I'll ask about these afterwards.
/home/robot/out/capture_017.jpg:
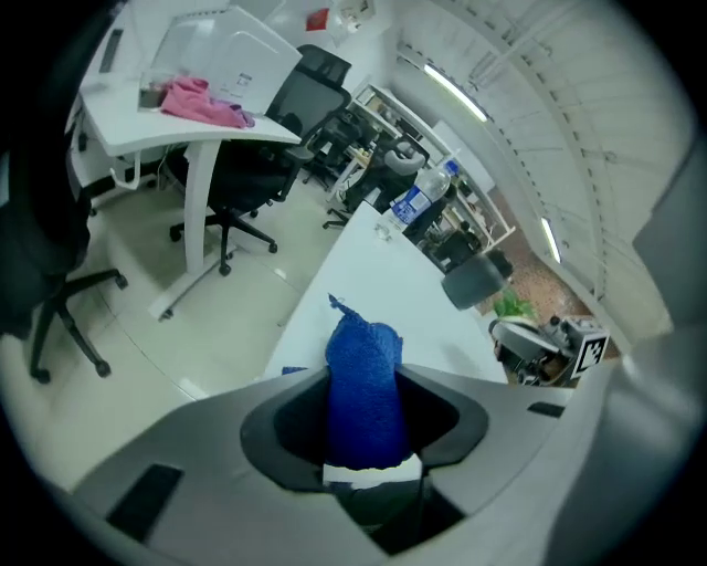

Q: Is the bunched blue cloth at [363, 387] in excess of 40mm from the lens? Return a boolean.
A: true
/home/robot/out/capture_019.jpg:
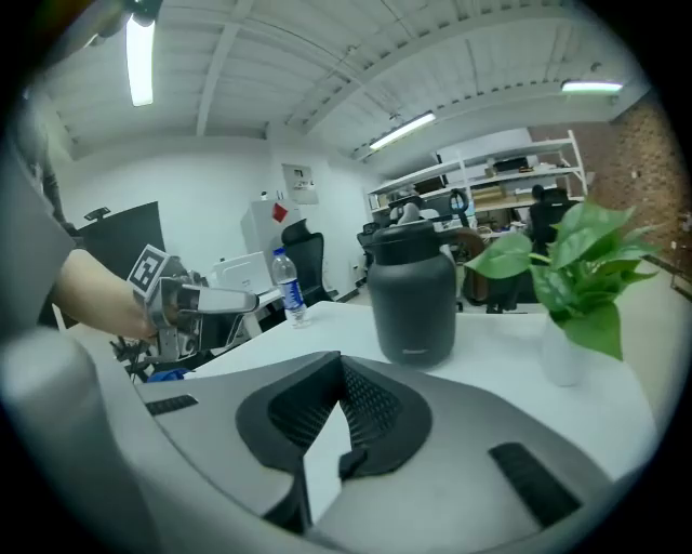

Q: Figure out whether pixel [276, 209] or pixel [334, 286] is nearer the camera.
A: pixel [276, 209]
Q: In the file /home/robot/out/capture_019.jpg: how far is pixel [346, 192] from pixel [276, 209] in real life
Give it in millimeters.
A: 1833mm
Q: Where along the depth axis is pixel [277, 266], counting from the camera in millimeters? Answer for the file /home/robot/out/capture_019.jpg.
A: 427mm
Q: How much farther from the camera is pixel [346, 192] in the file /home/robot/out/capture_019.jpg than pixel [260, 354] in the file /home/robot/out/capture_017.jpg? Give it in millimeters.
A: 2252mm
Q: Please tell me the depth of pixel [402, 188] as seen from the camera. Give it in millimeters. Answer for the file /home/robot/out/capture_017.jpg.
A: 1338mm
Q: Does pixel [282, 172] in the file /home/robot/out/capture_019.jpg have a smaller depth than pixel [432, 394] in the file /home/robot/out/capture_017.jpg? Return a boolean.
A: false
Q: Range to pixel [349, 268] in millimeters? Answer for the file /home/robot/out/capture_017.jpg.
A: 242mm
